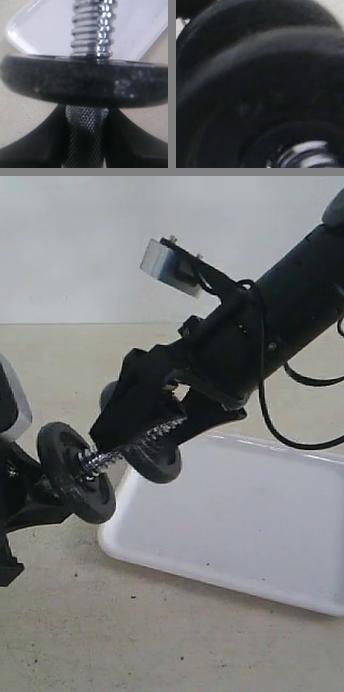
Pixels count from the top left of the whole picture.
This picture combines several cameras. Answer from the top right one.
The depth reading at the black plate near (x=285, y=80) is 9.2 centimeters.
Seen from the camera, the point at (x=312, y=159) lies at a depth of 9.6 centimeters.
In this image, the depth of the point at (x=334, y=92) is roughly 9.4 centimeters.
